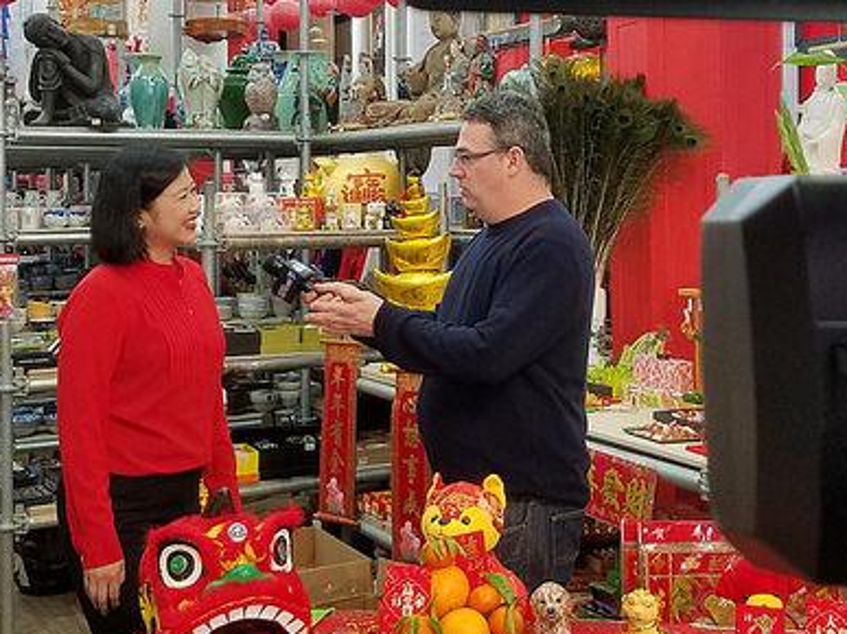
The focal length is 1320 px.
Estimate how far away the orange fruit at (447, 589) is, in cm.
200.4
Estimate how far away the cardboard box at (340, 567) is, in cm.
323.0
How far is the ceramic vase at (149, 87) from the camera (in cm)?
537.5
